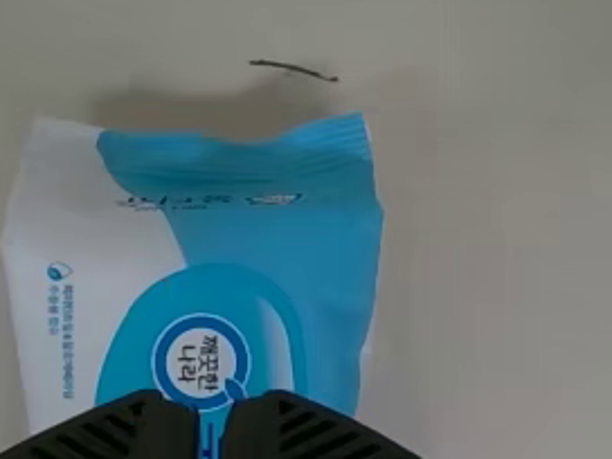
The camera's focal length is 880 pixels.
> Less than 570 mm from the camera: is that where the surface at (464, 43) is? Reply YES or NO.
YES.
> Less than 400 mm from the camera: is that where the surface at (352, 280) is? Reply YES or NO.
YES.
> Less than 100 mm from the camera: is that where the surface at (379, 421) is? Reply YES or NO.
NO.
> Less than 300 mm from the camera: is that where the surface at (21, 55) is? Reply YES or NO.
YES.
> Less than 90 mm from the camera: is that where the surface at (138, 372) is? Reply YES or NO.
NO.
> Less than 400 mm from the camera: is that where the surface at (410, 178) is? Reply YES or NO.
YES.
